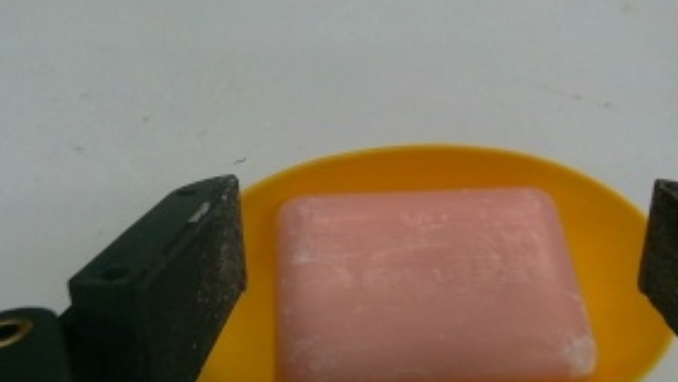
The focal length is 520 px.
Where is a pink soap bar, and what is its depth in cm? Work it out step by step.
Location: (430, 304)
Opposite edges: (279, 307), (579, 289)
Span in the image = sqrt((579 - 279)**2 + (307 - 289)**2) = 301 px
Physical span ~ 7.3 cm
Distance = focal length * physical span / span in the image = 520 * 7.3 / 301 = 12.6 cm
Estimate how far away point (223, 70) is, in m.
0.222
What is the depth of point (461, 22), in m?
0.249
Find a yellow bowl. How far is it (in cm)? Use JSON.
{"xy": [414, 168], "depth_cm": 14.7}
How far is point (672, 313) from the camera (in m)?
0.090
